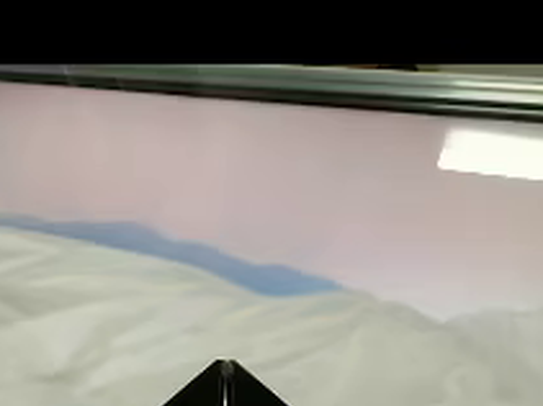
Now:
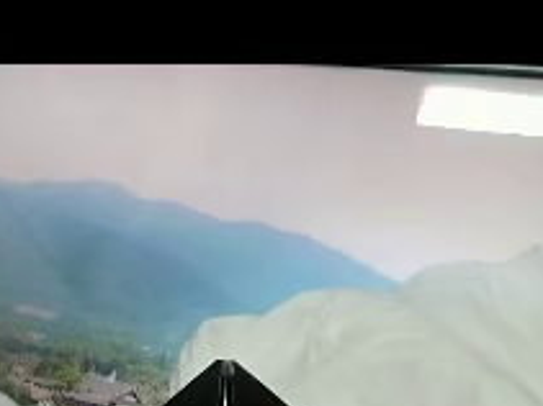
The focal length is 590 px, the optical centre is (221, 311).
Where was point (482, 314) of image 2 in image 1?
[505, 362]
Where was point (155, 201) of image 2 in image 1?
[184, 248]
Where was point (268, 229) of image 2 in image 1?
[294, 276]
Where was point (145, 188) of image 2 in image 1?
[175, 235]
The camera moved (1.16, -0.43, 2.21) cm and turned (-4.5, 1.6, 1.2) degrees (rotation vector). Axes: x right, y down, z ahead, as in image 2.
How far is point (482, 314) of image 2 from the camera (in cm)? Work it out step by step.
Match in image 1: (505, 362)
Lens distortion: small
Without the rotation = (505, 362) rotated by (4.5, -1.6, -1.2) degrees = (485, 309)
Shift in y = 309 - 314 = -5 px, too small to triangulate
Depth ≈ 60.4 cm
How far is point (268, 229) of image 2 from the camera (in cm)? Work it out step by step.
Match in image 1: (294, 276)
Lens distortion: small
Without the rotation = (294, 276) rotated by (4.5, -1.6, -1.2) degrees = (277, 228)
Shift in x = 277 - 268 = 9 px, too small to triangulate
Depth ≈ 72.3 cm
